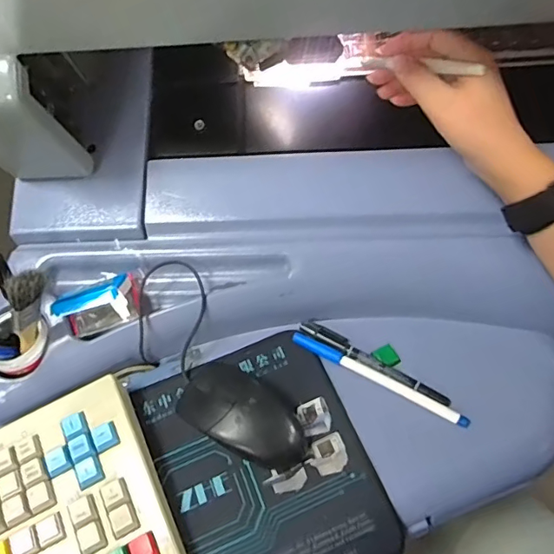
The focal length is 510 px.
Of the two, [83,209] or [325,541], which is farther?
[83,209]

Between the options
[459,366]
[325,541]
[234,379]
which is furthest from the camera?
[459,366]

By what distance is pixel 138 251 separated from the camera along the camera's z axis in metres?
0.454

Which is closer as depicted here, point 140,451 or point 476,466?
point 140,451

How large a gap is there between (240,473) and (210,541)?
0.052m

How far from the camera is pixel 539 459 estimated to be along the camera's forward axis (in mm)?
438

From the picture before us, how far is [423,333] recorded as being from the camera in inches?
18.70

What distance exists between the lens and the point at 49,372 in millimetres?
456

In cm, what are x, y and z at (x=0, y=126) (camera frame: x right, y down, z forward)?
(-20.7, -11.3, 38.3)

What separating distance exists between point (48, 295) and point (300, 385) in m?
0.236

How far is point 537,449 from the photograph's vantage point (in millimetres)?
440

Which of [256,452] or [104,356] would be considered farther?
[104,356]

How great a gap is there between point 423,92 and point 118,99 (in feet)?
0.907

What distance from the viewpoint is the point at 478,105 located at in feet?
1.204

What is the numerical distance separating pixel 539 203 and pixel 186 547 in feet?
1.192

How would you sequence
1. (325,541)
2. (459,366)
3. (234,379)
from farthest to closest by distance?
(459,366) > (234,379) > (325,541)

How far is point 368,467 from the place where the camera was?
40.2cm

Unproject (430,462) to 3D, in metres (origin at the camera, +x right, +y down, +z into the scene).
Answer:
(0.139, 0.168, 0.462)

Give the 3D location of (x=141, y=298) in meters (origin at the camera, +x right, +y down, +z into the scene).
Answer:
(-0.121, 0.019, 0.457)

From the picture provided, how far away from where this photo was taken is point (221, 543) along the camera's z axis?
1.258 feet

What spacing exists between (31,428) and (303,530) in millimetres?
231

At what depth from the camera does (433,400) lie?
1.389ft

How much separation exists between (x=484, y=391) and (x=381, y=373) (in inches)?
4.03
